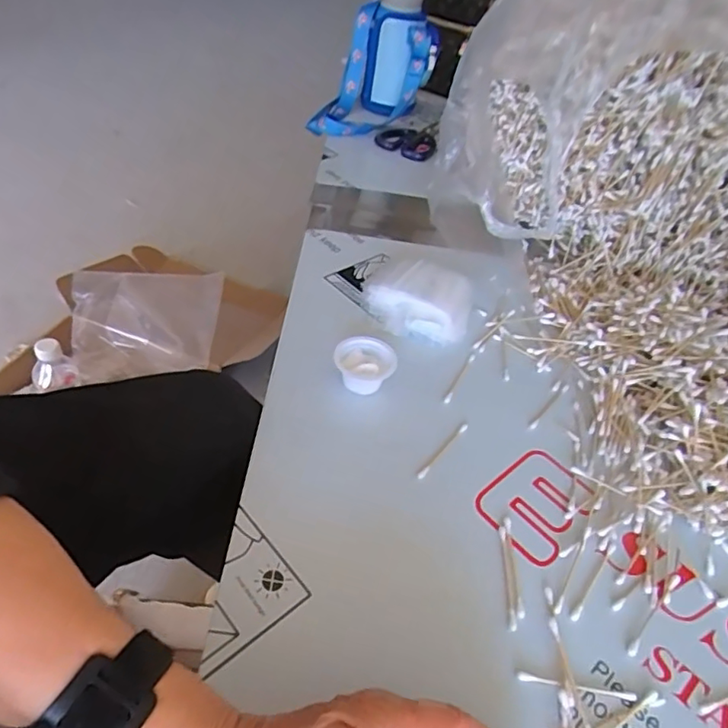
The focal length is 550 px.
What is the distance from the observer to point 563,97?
59.3 cm

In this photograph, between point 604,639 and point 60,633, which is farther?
point 604,639

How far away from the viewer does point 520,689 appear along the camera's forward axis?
0.335 m

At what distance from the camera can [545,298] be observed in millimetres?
600

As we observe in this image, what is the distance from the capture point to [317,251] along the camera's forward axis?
2.106 ft

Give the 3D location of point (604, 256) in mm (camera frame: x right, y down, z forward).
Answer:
(269, -121, 621)

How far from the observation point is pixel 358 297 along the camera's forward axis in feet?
1.891

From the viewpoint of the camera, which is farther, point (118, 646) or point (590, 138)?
point (590, 138)

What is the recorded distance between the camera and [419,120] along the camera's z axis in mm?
926

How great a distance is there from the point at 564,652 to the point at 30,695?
0.293 meters

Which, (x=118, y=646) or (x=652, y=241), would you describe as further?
(x=652, y=241)

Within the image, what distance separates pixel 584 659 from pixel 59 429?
0.385 metres

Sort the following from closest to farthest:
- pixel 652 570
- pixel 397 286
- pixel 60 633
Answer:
pixel 60 633 < pixel 652 570 < pixel 397 286

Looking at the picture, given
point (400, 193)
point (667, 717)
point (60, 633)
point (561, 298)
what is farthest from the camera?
point (400, 193)

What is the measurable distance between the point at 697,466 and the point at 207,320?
826 millimetres

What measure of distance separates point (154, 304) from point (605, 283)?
2.538ft

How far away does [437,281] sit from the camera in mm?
557

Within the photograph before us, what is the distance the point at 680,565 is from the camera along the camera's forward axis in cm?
40.7

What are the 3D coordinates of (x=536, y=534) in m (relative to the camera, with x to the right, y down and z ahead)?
(0.127, 0.126, 0.409)

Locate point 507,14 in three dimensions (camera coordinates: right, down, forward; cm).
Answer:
(15.7, -38.3, 60.7)

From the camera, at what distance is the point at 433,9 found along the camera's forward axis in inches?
37.47

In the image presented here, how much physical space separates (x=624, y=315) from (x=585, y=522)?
0.225 metres

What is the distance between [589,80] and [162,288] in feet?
2.560
